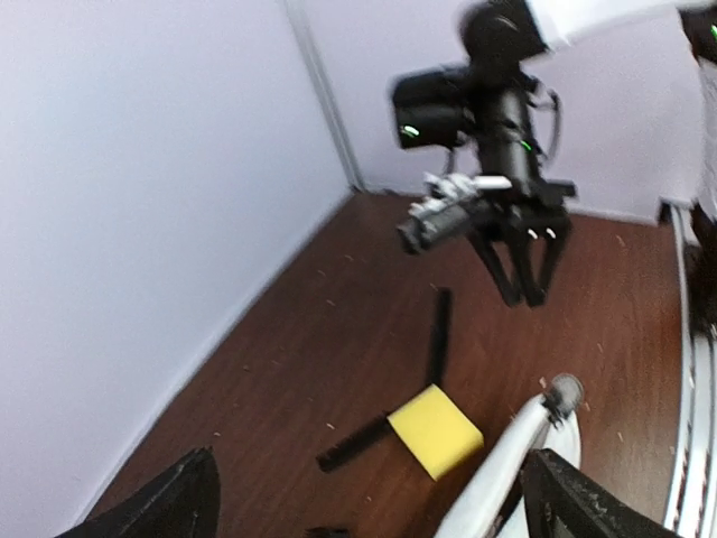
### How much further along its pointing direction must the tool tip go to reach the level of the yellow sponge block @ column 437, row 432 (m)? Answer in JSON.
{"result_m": 0.220}

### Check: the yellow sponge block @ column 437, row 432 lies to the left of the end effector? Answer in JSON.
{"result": false}

